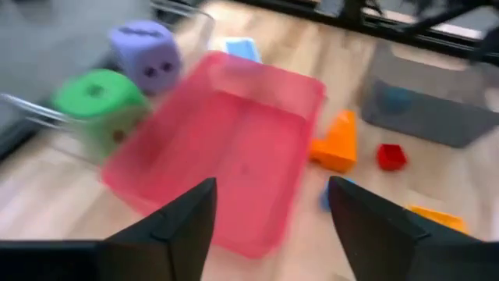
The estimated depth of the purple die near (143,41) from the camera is 357 mm.
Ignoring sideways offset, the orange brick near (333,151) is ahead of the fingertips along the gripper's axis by 209 mm.
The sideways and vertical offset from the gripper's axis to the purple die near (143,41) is 166 mm to the left and 69 mm up.
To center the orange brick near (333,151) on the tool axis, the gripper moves 95 mm to the right and 67 mm down.
